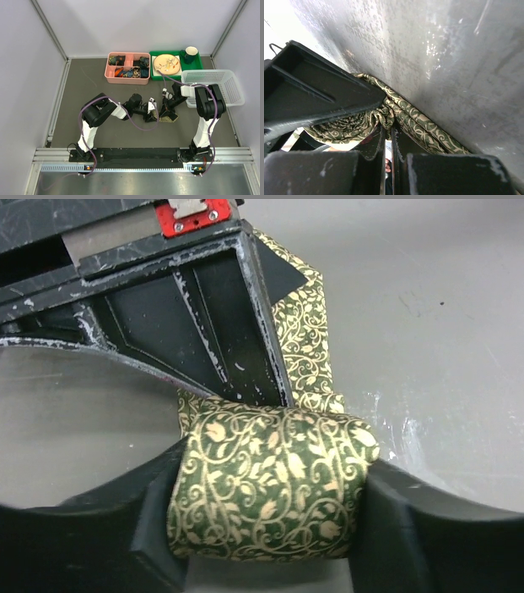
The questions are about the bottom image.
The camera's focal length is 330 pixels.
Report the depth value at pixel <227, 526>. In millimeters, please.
The camera is 93 millimeters from pixel <227, 526>.
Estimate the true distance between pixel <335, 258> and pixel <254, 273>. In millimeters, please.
About 113 millimeters apart.
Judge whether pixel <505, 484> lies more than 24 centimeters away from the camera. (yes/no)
No
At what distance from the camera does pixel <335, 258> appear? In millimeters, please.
It's roughly 198 millimeters from the lens.
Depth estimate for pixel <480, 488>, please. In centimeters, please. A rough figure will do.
Around 14 centimeters.
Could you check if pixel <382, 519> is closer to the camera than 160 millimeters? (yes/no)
Yes
